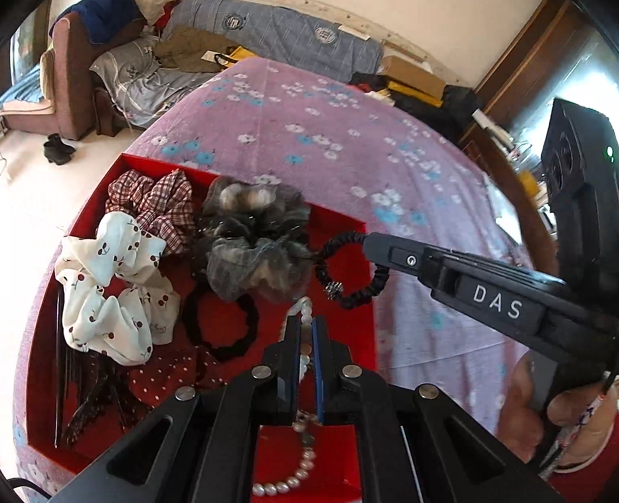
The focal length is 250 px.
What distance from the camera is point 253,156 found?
26.6cm

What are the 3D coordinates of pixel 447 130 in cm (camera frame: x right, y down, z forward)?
(79.5, -70.7, 113.7)

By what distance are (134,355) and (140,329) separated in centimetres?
1.5

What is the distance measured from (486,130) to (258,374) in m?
1.41

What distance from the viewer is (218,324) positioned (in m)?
0.16

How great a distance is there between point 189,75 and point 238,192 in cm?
130.0

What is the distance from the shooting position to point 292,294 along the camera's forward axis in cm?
16.0

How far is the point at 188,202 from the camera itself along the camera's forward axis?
0.17 meters

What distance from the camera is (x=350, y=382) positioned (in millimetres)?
72

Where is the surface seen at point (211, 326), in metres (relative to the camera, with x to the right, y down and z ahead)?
(-0.067, 0.051, 0.154)

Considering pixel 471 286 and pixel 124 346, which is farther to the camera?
pixel 124 346

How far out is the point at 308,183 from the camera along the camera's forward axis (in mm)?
276

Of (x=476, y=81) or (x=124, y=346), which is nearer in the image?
(x=124, y=346)

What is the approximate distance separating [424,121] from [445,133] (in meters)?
0.19

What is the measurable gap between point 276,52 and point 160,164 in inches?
56.95

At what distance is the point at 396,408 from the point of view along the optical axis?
0.06m

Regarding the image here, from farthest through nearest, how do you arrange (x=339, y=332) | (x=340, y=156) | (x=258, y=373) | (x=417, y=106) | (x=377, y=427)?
(x=417, y=106), (x=340, y=156), (x=339, y=332), (x=258, y=373), (x=377, y=427)

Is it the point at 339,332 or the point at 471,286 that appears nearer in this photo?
the point at 471,286

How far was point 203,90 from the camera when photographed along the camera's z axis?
0.30 metres

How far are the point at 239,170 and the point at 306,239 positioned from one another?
122 mm

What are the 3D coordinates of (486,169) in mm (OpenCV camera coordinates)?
(828, -390, 885)

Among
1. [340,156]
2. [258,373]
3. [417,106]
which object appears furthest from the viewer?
[417,106]

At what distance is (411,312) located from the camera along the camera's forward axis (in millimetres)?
239
